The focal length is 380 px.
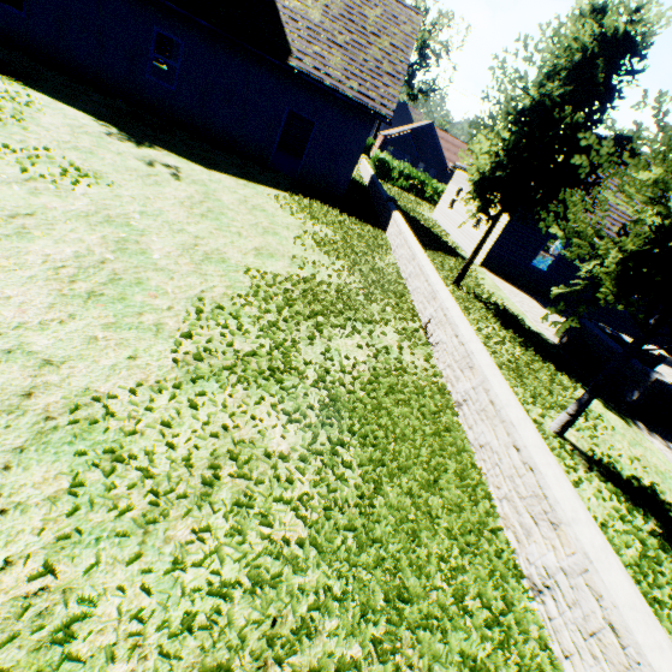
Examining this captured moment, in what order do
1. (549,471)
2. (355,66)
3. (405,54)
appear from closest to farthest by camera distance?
(549,471) → (355,66) → (405,54)

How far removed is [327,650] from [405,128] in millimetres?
65600

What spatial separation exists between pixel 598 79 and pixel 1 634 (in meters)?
12.0

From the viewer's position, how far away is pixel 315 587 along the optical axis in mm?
2655

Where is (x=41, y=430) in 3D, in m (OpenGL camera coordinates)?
(-2.13, -0.69, -2.84)

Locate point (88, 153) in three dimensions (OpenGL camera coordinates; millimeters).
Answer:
(-5028, 3719, -8000)

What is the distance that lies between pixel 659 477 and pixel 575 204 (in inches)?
202

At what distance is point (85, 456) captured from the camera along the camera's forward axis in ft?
9.25

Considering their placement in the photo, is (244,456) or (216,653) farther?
(244,456)

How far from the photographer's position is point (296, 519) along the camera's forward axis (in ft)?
10.1

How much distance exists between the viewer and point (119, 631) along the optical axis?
2100 millimetres

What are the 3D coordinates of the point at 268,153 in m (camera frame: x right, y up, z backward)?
(-2.61, 7.16, -15.19)

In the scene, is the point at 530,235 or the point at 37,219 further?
the point at 530,235

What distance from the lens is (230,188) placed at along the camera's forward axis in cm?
1038

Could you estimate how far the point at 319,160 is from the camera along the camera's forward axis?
50.1ft

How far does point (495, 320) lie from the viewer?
10444 mm

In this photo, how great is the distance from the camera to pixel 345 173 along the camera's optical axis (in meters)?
15.5

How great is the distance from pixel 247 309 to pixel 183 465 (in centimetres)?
279

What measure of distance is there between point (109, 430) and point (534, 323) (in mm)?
12602

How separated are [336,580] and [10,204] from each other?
599 cm

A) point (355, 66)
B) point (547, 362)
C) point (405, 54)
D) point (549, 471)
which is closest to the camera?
point (549, 471)

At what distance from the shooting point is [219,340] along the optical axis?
15.1 feet

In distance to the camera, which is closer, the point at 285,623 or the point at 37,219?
the point at 285,623
